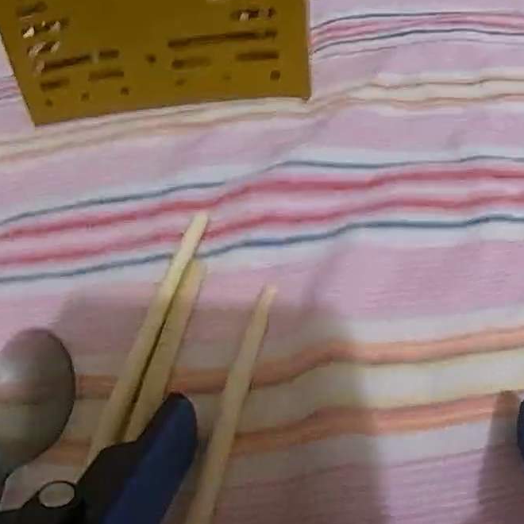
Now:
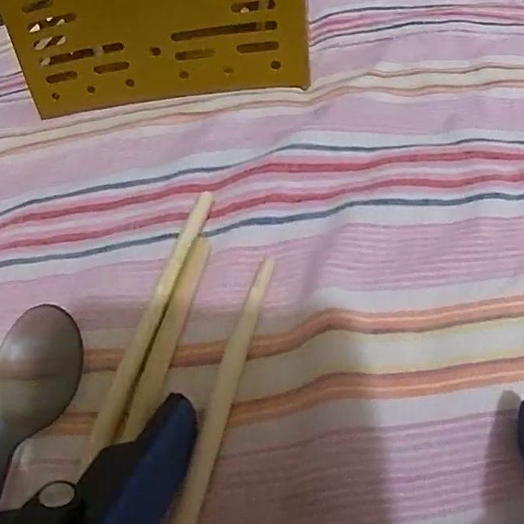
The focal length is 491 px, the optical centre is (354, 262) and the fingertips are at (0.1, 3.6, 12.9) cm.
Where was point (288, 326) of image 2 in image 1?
[288, 356]
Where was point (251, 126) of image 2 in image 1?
[249, 139]
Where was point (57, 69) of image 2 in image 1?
[51, 76]
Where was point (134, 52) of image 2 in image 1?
[129, 60]
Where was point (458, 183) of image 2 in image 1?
[463, 203]
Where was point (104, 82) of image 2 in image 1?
[98, 89]
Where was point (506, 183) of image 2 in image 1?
[512, 203]
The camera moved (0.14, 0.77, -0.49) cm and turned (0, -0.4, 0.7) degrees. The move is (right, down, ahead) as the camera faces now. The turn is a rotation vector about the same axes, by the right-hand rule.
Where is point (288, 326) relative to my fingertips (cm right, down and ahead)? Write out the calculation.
Same point in image 1: (288, 356)
Lens distortion: small
Corrected for the turn = (288, 356) rotated by (0, 0.4, -0.7) degrees = (293, 357)
Disparity in y = 357 − 326 = 31 px
Pixels from centre = 357 − 262 = 95 px
Depth = (focal length × move down − pixels from centre × move ahead) / disparity = (491 × 0.77 − 95 × (-0.49)) / 31 = (378.07 − (-46.55)) / 31 = 424.62 / 31 = 13.7 cm
Right of the camera = (x − centre x) × depth / focal length = (288 − 354) × 13.7 / 491 = -1.8 cm
Down from the camera = (y − centre y) × depth / focal length = (326 − 262) × 13.7 / 491 = 1.8 cm
Offset = (right, down, depth) − fingertips = (-1.8, 1.8, 13.7) − (0.1, 3.6, 12.9) = (-1.9, -1.8, 0.8) cm
Is that point where the fingertips would close? maybe
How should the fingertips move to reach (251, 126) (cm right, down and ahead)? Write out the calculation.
Same point in image 1: (249, 139)
Lens distortion: too large to triangulate
Depth ≈ 19.3 cm
Right of the camera ≈ -4.3 cm
Down from the camera ≈ -5.6 cm
Offset = (right, down, depth) − fingertips = (-4.3, -5.6, 19.3) − (0.1, 3.6, 12.9) = (-4.4, -9.2, 6.4) cm
Is that point where the fingertips would close? no
